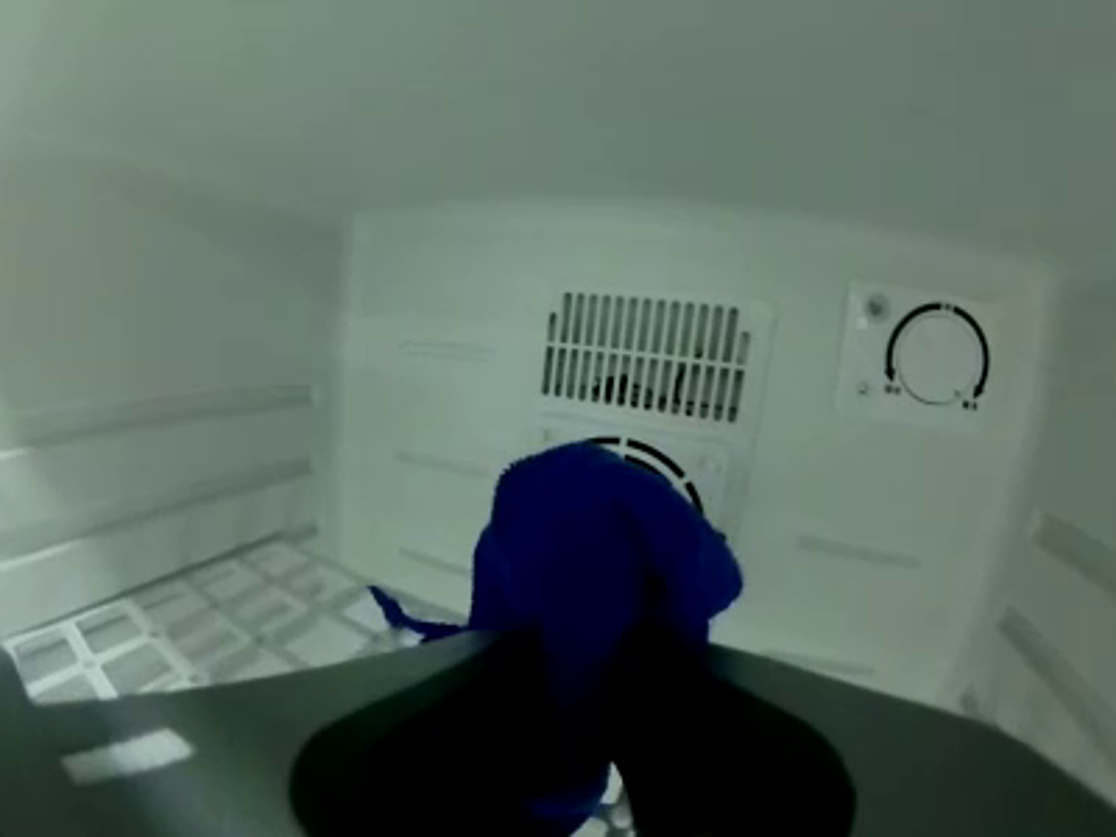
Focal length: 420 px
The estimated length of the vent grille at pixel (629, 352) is 8.7 centimetres.
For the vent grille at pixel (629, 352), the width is 4.8 centimetres.
